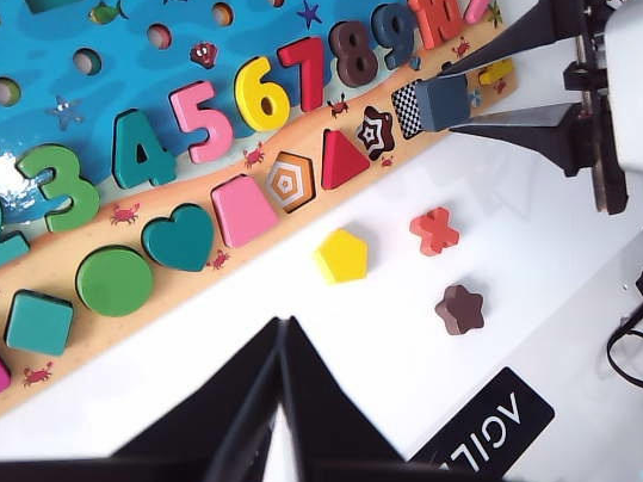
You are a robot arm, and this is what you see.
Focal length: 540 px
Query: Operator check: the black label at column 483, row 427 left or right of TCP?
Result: Confirmed: right.
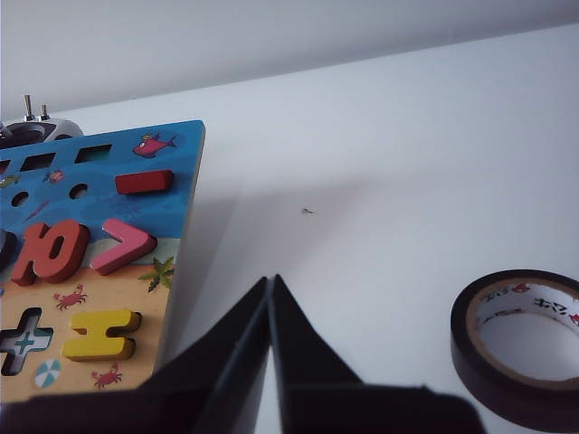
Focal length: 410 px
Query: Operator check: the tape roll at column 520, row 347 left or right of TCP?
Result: Confirmed: right.
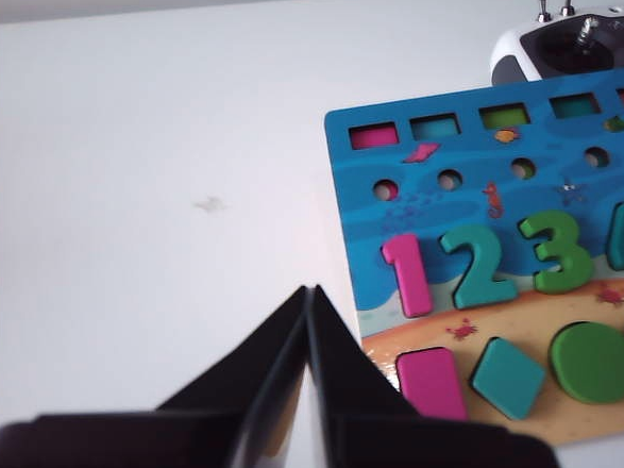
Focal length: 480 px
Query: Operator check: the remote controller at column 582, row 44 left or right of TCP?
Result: Confirmed: right.
